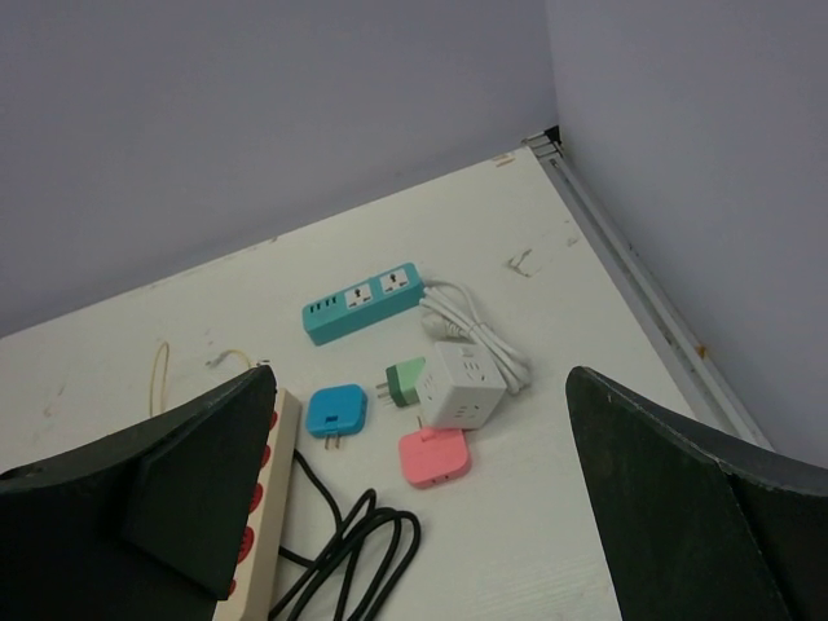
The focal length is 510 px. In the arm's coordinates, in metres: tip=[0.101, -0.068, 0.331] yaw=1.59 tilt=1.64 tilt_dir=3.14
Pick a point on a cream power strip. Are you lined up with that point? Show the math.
Cream power strip: at (251, 594)
Going straight down, the gripper lands: below the picture
Error right in the picture ≈ -0.234 m
Error up in the picture ≈ 0.033 m
Picture right, in the arm's axes = (cos(yaw), sin(yaw)) = (cos(1.59), sin(1.59)) = (-0.019, 1.000)
Picture up, in the arm's axes = (-sin(yaw), cos(yaw)) = (-1.000, -0.019)
Move = error right · picture right + error up · picture up = -0.234 · (-0.019, 1.000) + 0.033 · (-1.000, -0.019) = (-0.029, -0.235) m
New position = tip + move = (0.101, -0.068) + (-0.029, -0.235) = (0.072, -0.303) m
Distance to move = √((-0.029)² + (-0.235)²) = 0.237 m
Lined up (within 0.02 m)? 0.237 ≥ 0.02, so no
